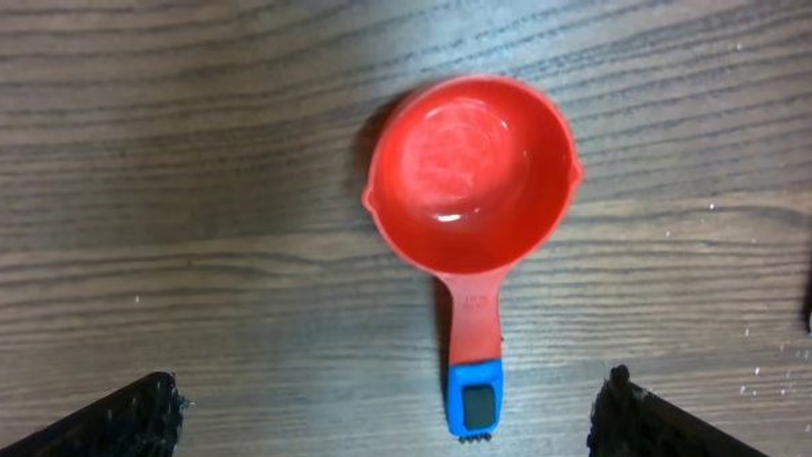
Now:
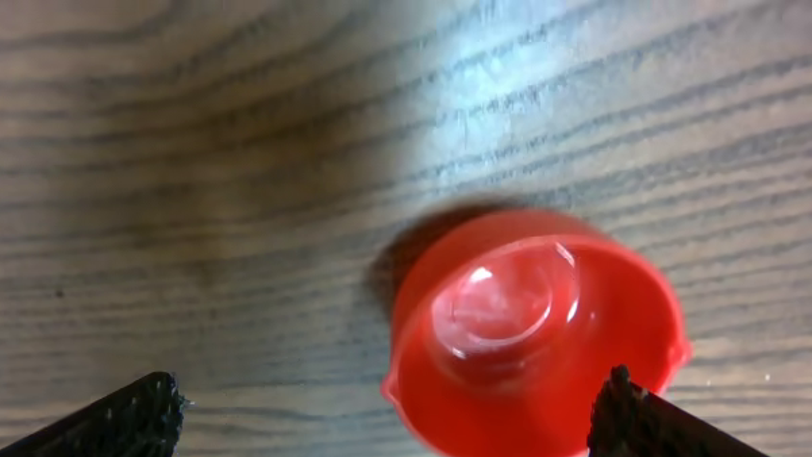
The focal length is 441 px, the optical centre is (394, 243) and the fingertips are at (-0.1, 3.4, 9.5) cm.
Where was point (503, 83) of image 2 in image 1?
out of view
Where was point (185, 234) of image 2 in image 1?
[218, 106]
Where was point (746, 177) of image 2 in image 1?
[640, 65]
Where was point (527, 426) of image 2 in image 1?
[476, 249]
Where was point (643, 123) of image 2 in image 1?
[559, 21]
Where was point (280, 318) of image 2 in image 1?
[288, 176]
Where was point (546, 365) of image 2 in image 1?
[491, 207]
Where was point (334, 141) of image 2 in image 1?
[329, 31]
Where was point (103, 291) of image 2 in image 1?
[155, 152]
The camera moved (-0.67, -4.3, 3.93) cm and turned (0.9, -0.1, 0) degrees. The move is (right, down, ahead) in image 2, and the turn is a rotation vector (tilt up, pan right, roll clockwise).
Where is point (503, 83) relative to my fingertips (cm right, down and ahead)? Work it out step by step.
In image 1: out of view, so can't triangulate
Depth by eye: about 10.6 cm
Right of the camera = (x - centre x) * depth / focal length = (503 - 394) * 10.6 / 441 = 2.6 cm
Down from the camera = (y - centre y) * depth / focal length = (83 - 243) * 10.6 / 441 = -3.8 cm
Offset = (right, down, depth) - fingertips = (2.6, -3.8, 10.6) - (-0.1, 3.4, 9.5) = (2.7, -7.2, 1.1) cm
Between the fingers? no
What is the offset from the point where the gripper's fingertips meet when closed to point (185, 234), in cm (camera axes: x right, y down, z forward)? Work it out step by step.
In image 1: (218, 106)
Lens distortion: small
Corrected for the turn = (218, 106) rotated by (-0.9, 0.1, 0) degrees = (220, 114)
Shift in y = 114 - 234 = -120 px
Pixels from centre = 114 - 243 = -129 px
Depth = (focal length * move down - pixels from centre * move ahead) / shift = (441 * (-4.3) - (-129) * 3.93) / (-120) = (-1896.3 - (-506.97)) / (-120) = -1389.33 / (-120) = 11.6 cm
Right of the camera = (x - centre x) * depth / focal length = (185 - 394) * 11.6 / 441 = -5.5 cm
Down from the camera = (y - centre y) * depth / focal length = (234 - 243) * 11.6 / 441 = -0.2 cm
Offset = (right, down, depth) - fingertips = (-5.5, -0.2, 11.6) - (-0.1, 3.4, 9.5) = (-5.4, -3.6, 2.1) cm
Between the fingers? no
